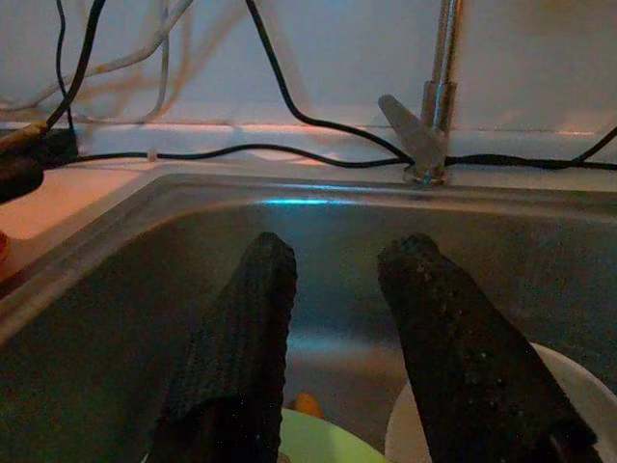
Looking through the camera, the surface at column 529, row 32 is about 13.4 inches away.
Going straight from the surface at column 332, row 351 to the surface at column 150, row 95 covers 13.0 inches.
In this image, the depth of the surface at column 332, row 351 is roughly 14.8 inches.
The camera is separated from the surface at column 150, row 95 by 16.5 inches.
The depth of the surface at column 188, row 189 is 14.1 inches.
The 3D distance between the surface at column 56, row 174 and the surface at column 215, row 305 comes to 16.4 inches.
The range from the camera to the surface at column 56, row 174 is 15.8 inches.
Of the surface at column 215, row 305 and the surface at column 34, row 219, the one nearer the lens is the surface at column 215, row 305.
